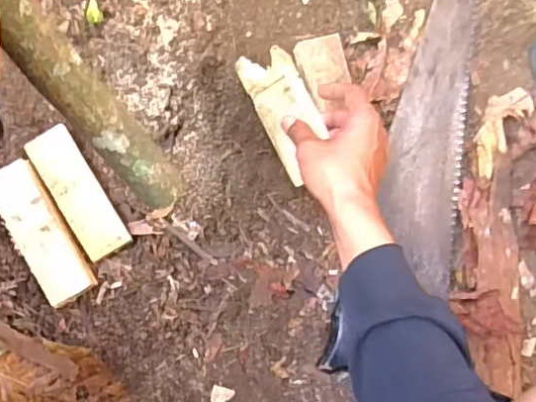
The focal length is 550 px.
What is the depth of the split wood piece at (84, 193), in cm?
60.9
